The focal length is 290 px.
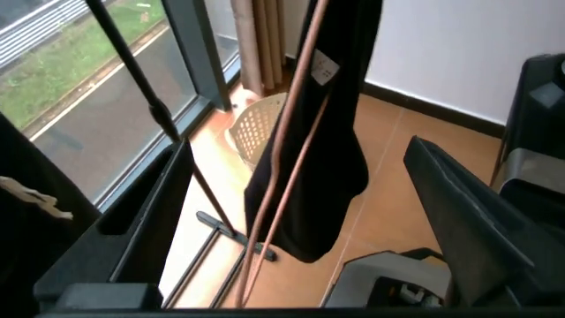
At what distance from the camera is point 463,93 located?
1.341m

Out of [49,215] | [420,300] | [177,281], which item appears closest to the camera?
[49,215]

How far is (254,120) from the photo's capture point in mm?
1269

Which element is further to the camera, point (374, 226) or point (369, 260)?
point (374, 226)

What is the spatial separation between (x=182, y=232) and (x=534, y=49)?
1588 millimetres

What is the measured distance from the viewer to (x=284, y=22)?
1452 millimetres

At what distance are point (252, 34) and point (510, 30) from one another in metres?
1.026

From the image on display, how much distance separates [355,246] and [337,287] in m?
0.331

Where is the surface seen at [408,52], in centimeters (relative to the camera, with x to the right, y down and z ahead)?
(59.3, -49.2, 131.6)

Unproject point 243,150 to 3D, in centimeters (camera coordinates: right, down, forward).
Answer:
(-15.8, -3.6, 123.4)

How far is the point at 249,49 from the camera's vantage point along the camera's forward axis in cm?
137.6

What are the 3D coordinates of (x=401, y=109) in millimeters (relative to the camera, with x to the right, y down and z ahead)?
(660, -272, 1555)

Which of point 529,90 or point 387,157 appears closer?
point 529,90

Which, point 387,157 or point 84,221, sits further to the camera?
point 387,157

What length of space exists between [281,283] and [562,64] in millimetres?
1022

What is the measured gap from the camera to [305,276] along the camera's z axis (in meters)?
1.122

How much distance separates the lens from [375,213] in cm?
124.7

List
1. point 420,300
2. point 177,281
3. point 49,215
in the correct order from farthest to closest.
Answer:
point 177,281 > point 420,300 > point 49,215

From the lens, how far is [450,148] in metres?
1.398

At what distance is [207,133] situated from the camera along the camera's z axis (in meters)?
1.573

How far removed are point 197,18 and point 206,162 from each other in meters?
0.669

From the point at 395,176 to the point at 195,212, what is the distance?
941mm

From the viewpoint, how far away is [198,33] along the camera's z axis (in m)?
1.220
